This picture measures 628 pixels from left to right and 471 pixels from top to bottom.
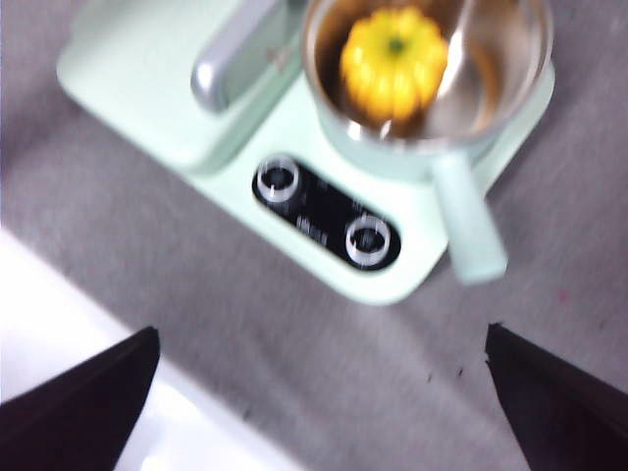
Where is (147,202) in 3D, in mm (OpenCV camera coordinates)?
(-167, -30, 426)

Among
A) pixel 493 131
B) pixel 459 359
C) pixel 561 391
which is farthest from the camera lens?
pixel 459 359

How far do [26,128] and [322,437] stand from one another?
1.375 feet

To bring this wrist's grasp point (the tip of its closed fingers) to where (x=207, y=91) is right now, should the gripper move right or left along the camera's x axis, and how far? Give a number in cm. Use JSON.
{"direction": "left", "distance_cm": 8.2}

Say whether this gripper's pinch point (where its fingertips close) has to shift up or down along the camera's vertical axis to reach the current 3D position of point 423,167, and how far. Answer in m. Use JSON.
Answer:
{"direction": "up", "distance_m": 0.075}

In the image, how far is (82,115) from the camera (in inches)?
17.70

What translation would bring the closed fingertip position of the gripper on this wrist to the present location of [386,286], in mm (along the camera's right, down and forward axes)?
(48, 10, 214)

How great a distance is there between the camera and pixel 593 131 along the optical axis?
0.398 m

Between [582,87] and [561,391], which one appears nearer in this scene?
[561,391]

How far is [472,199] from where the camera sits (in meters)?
0.284

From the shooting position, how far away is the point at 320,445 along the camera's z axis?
0.373m

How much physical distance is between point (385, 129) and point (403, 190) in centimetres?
5.0

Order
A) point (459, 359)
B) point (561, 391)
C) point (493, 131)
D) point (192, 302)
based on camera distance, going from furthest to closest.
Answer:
point (192, 302) > point (459, 359) > point (493, 131) > point (561, 391)

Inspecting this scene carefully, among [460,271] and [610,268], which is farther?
[610,268]

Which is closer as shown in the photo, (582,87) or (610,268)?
(610,268)

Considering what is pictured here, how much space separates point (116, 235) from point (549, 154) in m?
0.407

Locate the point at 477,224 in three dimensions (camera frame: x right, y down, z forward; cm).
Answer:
(9.7, -0.6, 27.8)

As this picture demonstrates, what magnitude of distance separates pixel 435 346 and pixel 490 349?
0.271 metres

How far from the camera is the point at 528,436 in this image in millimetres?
102

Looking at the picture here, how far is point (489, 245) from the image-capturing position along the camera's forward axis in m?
0.273

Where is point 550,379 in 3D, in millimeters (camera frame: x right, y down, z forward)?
(47, 30, 91)

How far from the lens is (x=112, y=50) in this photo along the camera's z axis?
1.169ft

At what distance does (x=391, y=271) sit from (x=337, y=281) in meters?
0.042

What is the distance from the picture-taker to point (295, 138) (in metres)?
0.366

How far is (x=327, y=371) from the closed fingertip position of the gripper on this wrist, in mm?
275

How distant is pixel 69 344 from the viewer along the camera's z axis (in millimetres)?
409

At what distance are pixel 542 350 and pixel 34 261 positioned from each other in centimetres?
45.9
